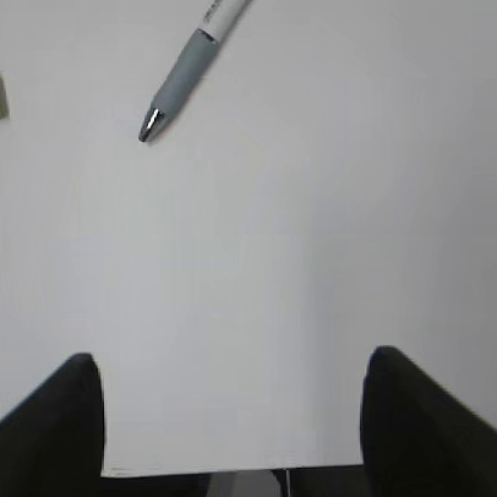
Operator: I need the approach-axis distance from the fingertips to the pen.
Robot: roughly 17.7 cm
Operator: As seen by the hand camera, should the hand move up or down to line up on the pen?
Robot: up
Operator: The gripper needs to line up with the pen; what side-to-side move does that take?
Robot: left: 0.9 cm
